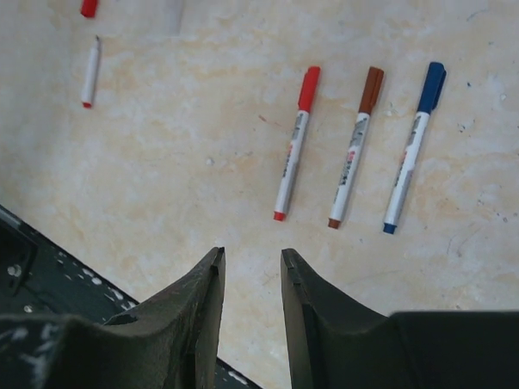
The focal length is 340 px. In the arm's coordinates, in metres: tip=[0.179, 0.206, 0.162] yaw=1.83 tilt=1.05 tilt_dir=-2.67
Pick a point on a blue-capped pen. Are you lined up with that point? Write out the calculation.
Blue-capped pen: pixel (435, 77)
Going straight down, the gripper lands at: (316, 256)
Gap right in the picture: about 0.100 m
Gap up in the picture: about 0.141 m
Picture right, in the arm's axes = (cos(yaw), sin(yaw)) = (cos(1.83), sin(1.83)) = (-0.256, 0.967)
Picture up, in the arm's axes = (-sin(yaw), cos(yaw)) = (-0.967, -0.256)
Move = gap right * picture right + gap up * picture up = 0.100 * (-0.256, 0.967) + 0.141 * (-0.967, -0.256) = (-0.162, 0.061) m
Goal = tip + move = (0.179, 0.206) + (-0.162, 0.061) = (0.017, 0.267) m
Length of the move = sqrt((-0.162)^2 + 0.061^2) = 0.173 m
Lined up (within 0.02 m)? 0.173 >= 0.02, so no
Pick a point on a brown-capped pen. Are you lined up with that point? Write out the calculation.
Brown-capped pen: pixel (374, 79)
Going straight down, the gripper lands at: (316, 256)
Gap right in the picture: about 0.054 m
Gap up in the picture: about 0.147 m
Picture right, in the arm's axes = (cos(yaw), sin(yaw)) = (cos(1.83), sin(1.83)) = (-0.256, 0.967)
Picture up, in the arm's axes = (-sin(yaw), cos(yaw)) = (-0.967, -0.256)
Move = gap right * picture right + gap up * picture up = 0.054 * (-0.256, 0.967) + 0.147 * (-0.967, -0.256) = (-0.156, 0.015) m
Goal = tip + move = (0.179, 0.206) + (-0.156, 0.015) = (0.023, 0.221) m
Length of the move = sqrt((-0.156)^2 + 0.015^2) = 0.157 m
Lined up (within 0.02 m)? 0.157 >= 0.02, so no
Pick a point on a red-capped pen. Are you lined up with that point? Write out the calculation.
Red-capped pen: pixel (312, 73)
Going straight down, the gripper lands at: (316, 256)
Gap right in the picture: about 0.003 m
Gap up in the picture: about 0.162 m
Picture right, in the arm's axes = (cos(yaw), sin(yaw)) = (cos(1.83), sin(1.83)) = (-0.256, 0.967)
Picture up, in the arm's axes = (-sin(yaw), cos(yaw)) = (-0.967, -0.256)
Move = gap right * picture right + gap up * picture up = 0.003 * (-0.256, 0.967) + 0.162 * (-0.967, -0.256) = (-0.157, -0.039) m
Goal = tip + move = (0.179, 0.206) + (-0.157, -0.039) = (0.022, 0.167) m
Length of the move = sqrt((-0.157)^2 + (-0.039)^2) = 0.162 m
Lined up (within 0.02 m)? 0.162 >= 0.02, so no
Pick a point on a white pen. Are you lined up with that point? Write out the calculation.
White pen: pixel (87, 95)
Going straight down, the gripper lands at: (316, 256)
Gap right in the picture: about -0.268 m
Gap up in the picture: about 0.189 m
Picture right, in the arm's axes = (cos(yaw), sin(yaw)) = (cos(1.83), sin(1.83)) = (-0.256, 0.967)
Picture up, in the arm's axes = (-sin(yaw), cos(yaw)) = (-0.967, -0.256)
Move = gap right * picture right + gap up * picture up = -0.268 * (-0.256, 0.967) + 0.189 * (-0.967, -0.256) = (-0.114, -0.308) m
Goal = tip + move = (0.179, 0.206) + (-0.114, -0.308) = (0.065, -0.102) m
Length of the move = sqrt((-0.114)^2 + (-0.308)^2) = 0.328 m
Lined up (within 0.02 m)? 0.328 >= 0.02, so no
